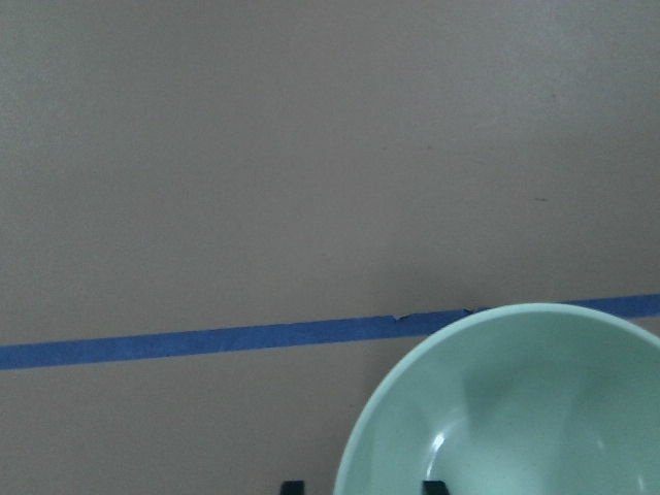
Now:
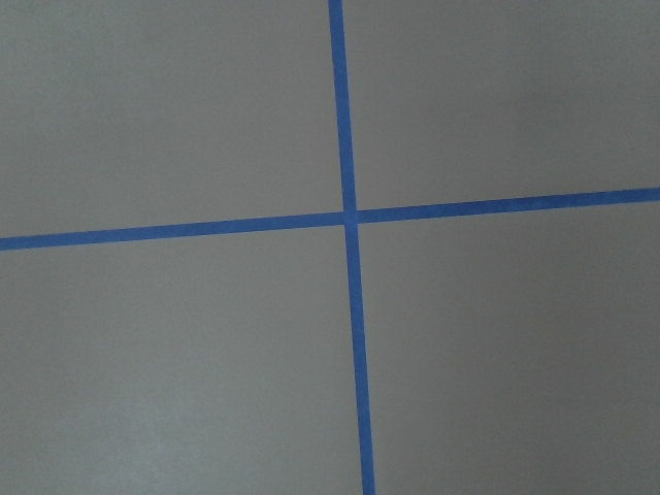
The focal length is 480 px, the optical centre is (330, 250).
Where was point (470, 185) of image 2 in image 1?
[69, 313]
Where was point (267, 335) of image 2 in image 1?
out of view
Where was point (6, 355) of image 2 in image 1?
out of view
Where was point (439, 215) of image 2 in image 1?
[10, 366]
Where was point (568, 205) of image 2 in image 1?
[237, 350]
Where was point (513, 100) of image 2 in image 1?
[149, 179]
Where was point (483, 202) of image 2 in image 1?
[88, 344]
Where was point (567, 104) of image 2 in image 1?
[234, 186]
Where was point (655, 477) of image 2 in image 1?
out of view
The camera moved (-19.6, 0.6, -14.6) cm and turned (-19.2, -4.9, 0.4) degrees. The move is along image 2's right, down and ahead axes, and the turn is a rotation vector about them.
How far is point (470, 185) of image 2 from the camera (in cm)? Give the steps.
In image 1: (69, 313)
Lens distortion: small
With the camera's turn undone = (69, 313) rotated by (19.2, 4.9, -0.4) degrees = (117, 153)
Disparity in x = 117 - 470 = -353 px
Pixels from centre = 117 - 330 = -213 px
Depth = (focal length * move right - pixels from centre * move ahead) / disparity = (480 * (-19.6) - (-213) * (-14.6)) / (-353) = (-9408 - 3109.8) / (-353) = -12517.8 / (-353) = 35.5 cm
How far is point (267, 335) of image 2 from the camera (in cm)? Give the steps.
In image 1: out of view, so can't triangulate
Depth ≈ 37.7 cm
